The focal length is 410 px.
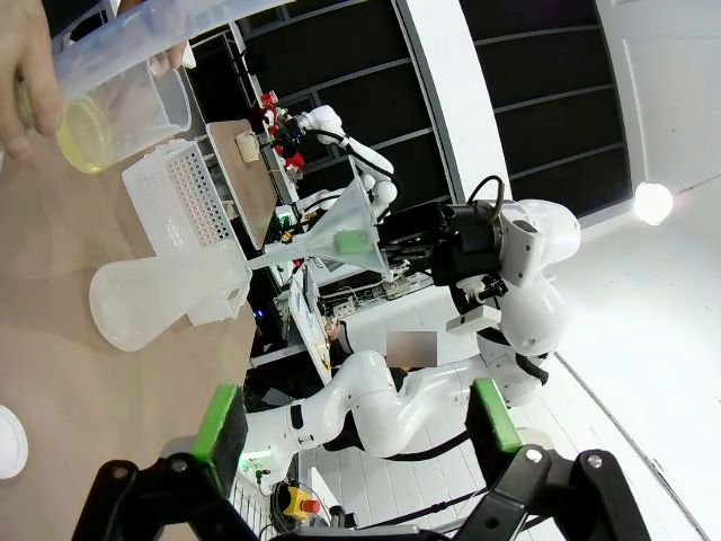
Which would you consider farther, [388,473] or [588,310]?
[588,310]

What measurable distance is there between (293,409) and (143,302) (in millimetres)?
551

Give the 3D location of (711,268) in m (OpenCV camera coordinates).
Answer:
(3.915, -0.108, 3.294)

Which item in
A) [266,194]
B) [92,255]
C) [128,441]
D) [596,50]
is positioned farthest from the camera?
[596,50]

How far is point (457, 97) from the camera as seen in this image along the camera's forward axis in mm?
3954

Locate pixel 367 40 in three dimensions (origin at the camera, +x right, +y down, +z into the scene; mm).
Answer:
(110, -2504, 3794)

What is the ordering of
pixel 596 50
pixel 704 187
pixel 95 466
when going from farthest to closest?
1. pixel 596 50
2. pixel 704 187
3. pixel 95 466

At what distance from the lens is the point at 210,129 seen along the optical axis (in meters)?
1.60

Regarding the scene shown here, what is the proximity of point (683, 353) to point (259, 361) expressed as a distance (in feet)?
11.16

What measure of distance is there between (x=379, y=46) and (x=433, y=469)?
4044 millimetres

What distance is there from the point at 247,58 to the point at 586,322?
4.24 meters

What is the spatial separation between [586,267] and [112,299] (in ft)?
16.23

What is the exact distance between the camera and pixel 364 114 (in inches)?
164.21

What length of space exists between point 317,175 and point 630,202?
177.99 inches

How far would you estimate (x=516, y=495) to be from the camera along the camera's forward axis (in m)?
0.08

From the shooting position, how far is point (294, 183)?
12.586 feet

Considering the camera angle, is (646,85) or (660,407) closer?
(660,407)

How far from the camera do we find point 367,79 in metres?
4.00

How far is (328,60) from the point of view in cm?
384.9

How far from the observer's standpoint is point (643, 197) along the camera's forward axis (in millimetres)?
2533

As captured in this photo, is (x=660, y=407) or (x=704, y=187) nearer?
(x=660, y=407)

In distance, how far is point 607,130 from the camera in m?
4.56

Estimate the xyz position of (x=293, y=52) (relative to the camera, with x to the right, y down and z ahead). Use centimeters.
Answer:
(-66.3, -234.6, 376.5)
